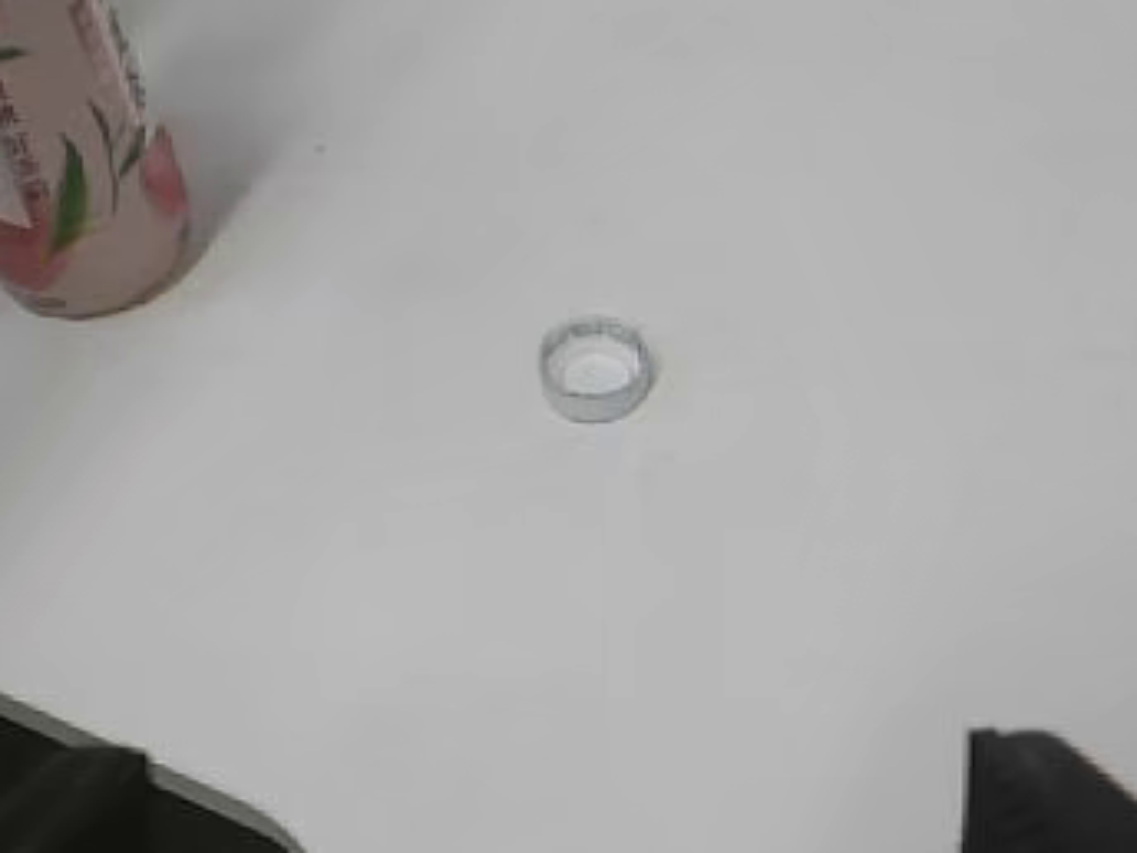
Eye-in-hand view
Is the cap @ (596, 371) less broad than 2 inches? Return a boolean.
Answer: true
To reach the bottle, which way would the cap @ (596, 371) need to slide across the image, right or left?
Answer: left
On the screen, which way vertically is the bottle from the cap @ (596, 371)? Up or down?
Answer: up
